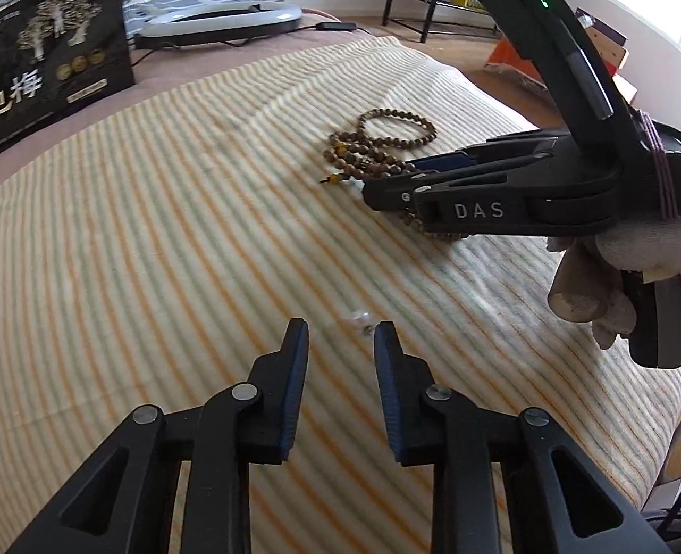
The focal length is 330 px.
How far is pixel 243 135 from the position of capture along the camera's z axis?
211 mm

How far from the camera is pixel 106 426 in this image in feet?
0.343

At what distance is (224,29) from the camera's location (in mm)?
297

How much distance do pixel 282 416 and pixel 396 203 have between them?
13.3cm

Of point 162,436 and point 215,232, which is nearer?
point 162,436

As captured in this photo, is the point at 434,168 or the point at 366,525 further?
the point at 434,168

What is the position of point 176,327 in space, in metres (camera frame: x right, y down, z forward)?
(-0.075, 0.025, 0.136)

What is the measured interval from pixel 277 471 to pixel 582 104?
17.5cm

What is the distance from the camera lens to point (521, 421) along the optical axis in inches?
2.70

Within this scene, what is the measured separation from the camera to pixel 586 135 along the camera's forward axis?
0.269ft

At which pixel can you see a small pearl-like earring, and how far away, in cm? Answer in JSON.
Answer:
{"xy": [356, 319], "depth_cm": 15.3}

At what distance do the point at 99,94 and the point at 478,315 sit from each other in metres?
0.395

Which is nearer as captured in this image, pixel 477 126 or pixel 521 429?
pixel 521 429

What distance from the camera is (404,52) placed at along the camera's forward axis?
351 mm

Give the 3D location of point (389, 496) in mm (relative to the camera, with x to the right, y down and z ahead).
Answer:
(20, 91, 111)

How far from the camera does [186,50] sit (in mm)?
312

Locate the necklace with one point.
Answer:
(393, 123)

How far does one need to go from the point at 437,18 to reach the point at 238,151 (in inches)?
96.03

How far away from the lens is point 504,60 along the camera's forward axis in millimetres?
1186
